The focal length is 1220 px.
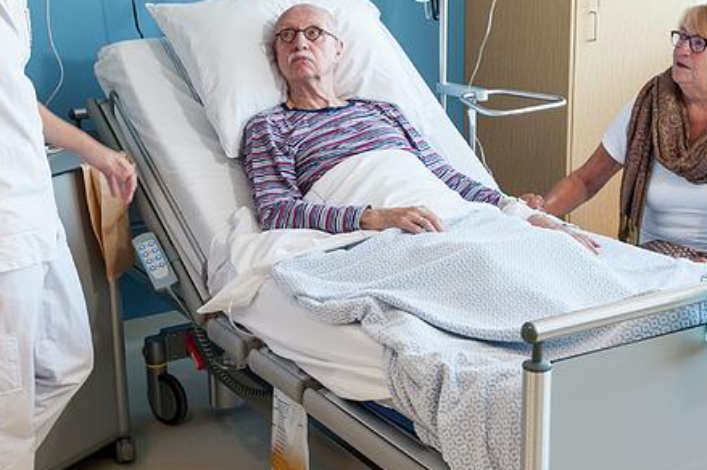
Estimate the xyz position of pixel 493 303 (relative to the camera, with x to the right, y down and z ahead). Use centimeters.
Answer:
(25, 12, 217)

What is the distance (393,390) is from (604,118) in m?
2.03

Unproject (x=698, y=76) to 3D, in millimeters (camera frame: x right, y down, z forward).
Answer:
(802, -369, 2829)

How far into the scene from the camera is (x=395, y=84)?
10.3 feet

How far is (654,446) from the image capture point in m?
1.86

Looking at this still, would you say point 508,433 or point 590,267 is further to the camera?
point 590,267

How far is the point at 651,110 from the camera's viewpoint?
2941 mm

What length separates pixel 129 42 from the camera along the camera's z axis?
10.4ft

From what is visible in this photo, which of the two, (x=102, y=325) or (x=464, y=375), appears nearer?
(x=464, y=375)

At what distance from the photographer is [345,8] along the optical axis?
10.6ft

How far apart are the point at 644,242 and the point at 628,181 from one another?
157 mm

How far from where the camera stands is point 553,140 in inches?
151

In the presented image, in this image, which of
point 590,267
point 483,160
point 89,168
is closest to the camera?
point 590,267

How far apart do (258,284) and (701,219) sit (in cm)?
110

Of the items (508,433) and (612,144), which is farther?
(612,144)

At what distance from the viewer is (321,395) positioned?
2.26 m

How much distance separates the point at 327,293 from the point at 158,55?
45.3 inches

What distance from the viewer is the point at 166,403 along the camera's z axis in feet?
10.4

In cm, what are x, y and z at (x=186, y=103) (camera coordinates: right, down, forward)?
(-42, -33, 306)

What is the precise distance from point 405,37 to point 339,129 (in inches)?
48.3

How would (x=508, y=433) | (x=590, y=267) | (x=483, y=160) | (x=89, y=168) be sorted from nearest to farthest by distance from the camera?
(x=508, y=433), (x=590, y=267), (x=89, y=168), (x=483, y=160)

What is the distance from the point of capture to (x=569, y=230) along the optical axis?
2695mm

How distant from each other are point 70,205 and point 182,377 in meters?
0.90
